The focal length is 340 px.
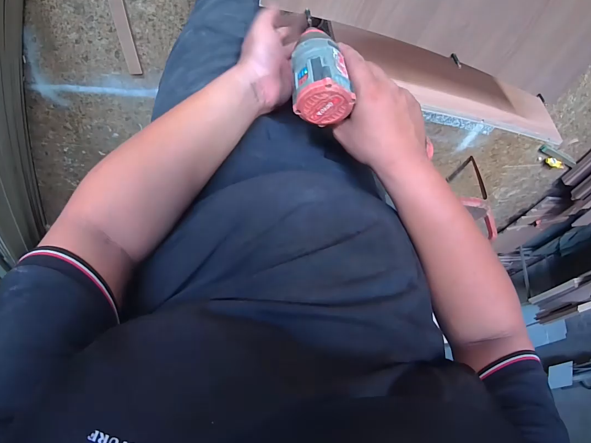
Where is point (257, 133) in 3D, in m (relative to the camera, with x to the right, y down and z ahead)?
(-0.042, -0.098, 0.368)

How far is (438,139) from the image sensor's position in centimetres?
148.8

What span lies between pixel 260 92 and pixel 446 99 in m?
0.429

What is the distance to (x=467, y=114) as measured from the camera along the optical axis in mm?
592

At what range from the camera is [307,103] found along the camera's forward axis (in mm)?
300

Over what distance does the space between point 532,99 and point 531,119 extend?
0.309 ft

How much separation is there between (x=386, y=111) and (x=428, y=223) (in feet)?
0.382

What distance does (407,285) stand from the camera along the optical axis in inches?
10.52

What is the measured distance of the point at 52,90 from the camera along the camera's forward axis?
106.3cm

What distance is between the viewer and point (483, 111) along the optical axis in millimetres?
600

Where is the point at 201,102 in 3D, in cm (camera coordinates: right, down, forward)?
(-8.8, -11.2, 30.0)

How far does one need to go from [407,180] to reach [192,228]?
205mm

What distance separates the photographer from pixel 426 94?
1.922 feet

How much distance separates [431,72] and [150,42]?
2.898 ft

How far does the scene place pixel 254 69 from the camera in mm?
324

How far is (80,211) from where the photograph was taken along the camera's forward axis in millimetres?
232

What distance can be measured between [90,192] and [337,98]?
23.0cm

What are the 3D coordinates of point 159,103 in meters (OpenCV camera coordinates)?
(-0.162, -0.139, 0.367)
